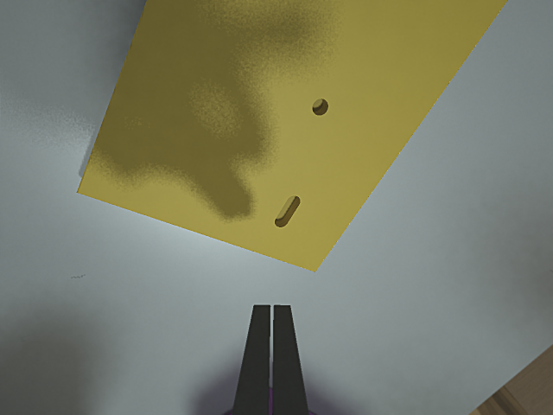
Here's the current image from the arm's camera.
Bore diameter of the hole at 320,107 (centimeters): 0.6 cm
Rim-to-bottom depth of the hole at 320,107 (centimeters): 0.6 cm
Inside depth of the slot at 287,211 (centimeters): 0.5 cm
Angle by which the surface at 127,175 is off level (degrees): 0°
